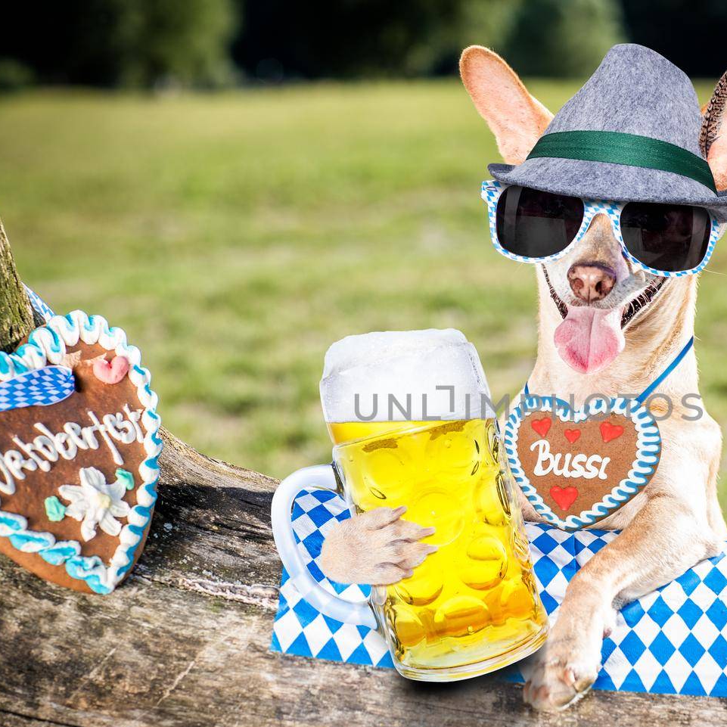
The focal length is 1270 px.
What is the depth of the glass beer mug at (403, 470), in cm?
69.5
